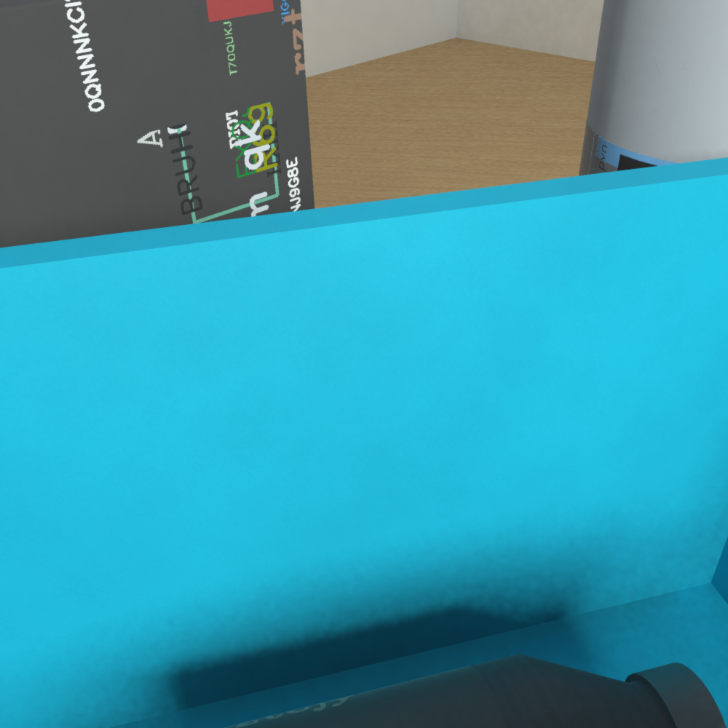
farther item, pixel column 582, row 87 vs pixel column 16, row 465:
pixel column 582, row 87
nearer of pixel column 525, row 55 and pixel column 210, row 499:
pixel column 210, row 499
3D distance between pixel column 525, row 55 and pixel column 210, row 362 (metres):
4.001
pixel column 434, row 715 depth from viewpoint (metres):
0.183
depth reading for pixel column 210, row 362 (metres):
0.178
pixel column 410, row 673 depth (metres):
0.259
